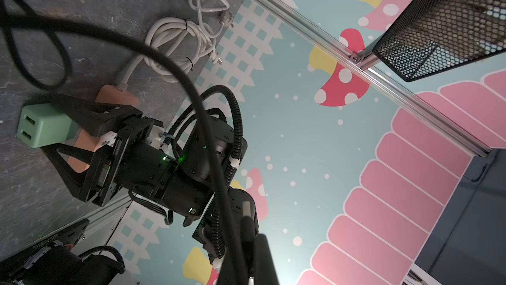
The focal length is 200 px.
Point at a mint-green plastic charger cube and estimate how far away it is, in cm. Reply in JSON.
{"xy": [45, 127], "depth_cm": 21.6}
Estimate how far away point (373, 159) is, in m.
0.676
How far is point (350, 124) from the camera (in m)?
0.678
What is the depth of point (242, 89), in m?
0.677
